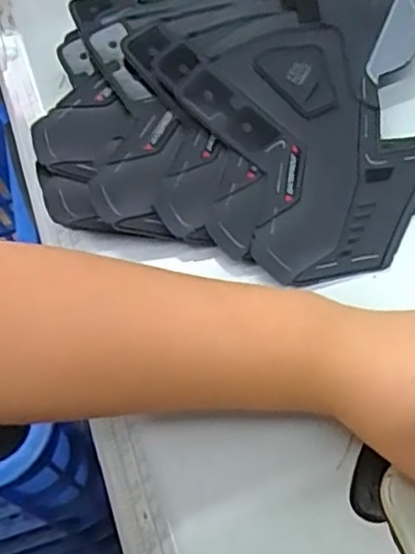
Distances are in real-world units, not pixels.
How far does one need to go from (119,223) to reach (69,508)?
0.331 meters

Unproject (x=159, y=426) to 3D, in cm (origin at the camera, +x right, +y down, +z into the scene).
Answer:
(-2.4, 7.8, 35.1)

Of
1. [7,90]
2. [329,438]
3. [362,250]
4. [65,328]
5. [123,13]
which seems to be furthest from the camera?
[7,90]

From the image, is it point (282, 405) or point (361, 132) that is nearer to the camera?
point (282, 405)

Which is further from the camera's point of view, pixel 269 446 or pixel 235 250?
pixel 235 250

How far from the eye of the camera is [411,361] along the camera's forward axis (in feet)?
0.919

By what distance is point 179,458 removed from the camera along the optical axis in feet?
1.113

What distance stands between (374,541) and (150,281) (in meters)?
0.158

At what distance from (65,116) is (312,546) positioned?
0.974ft

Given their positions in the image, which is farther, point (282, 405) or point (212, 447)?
point (212, 447)

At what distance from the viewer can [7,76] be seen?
548 millimetres

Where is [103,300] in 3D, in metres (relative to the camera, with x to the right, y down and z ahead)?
(-0.043, 0.010, 0.290)

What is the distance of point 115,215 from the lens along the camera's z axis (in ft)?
1.300

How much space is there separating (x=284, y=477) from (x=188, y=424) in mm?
59

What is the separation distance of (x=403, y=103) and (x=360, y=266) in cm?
14.0

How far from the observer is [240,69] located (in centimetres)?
41.7

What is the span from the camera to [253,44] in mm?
420

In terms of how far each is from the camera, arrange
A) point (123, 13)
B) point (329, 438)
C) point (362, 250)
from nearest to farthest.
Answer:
point (329, 438), point (362, 250), point (123, 13)

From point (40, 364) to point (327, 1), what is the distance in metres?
0.311

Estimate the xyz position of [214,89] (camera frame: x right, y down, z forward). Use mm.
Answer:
(6, -120, 415)

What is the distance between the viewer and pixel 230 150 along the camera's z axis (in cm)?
41.1

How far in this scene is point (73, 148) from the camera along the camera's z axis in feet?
1.399

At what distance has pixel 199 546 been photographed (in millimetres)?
313
